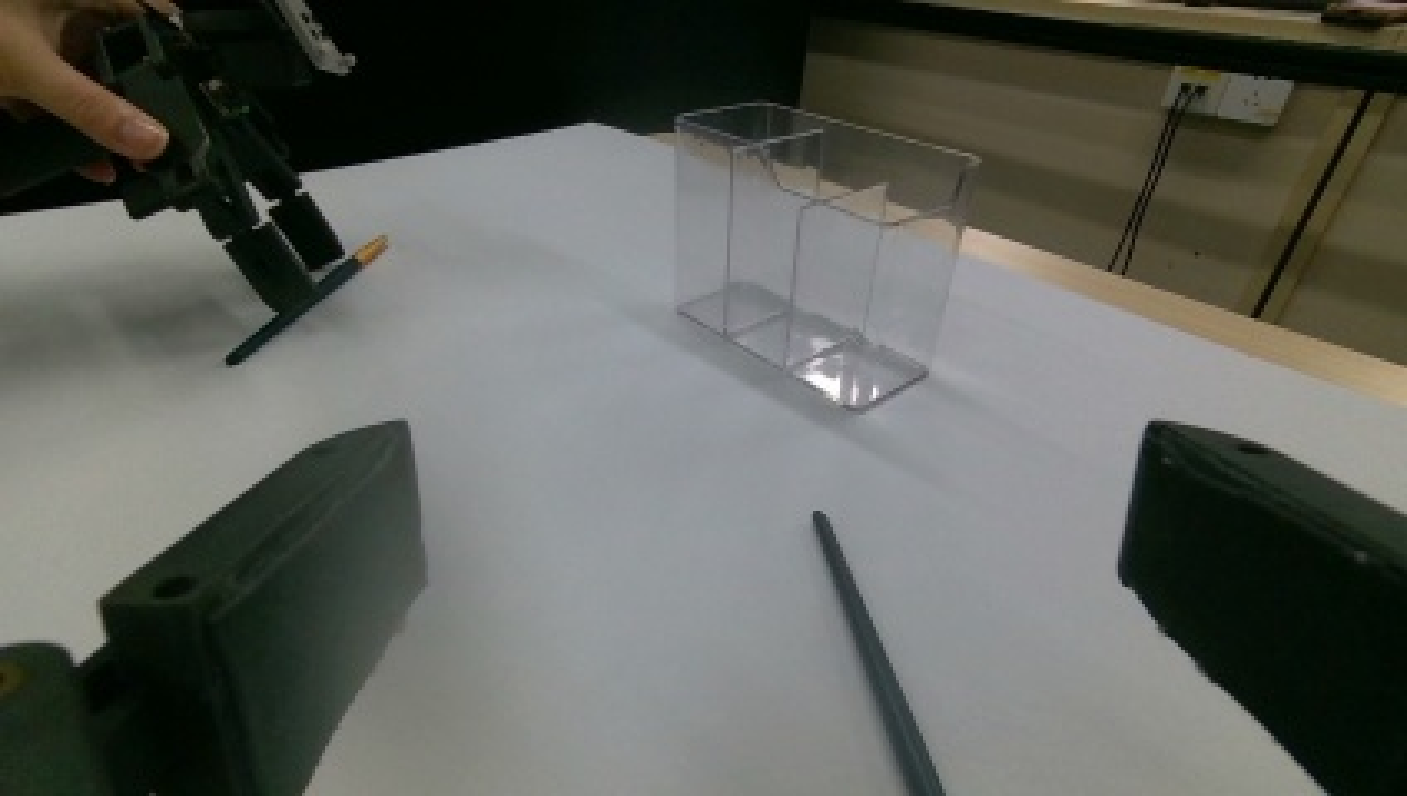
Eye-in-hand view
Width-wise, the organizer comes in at 13.0 cm.
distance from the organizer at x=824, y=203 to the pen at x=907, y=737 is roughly 18.9 cm
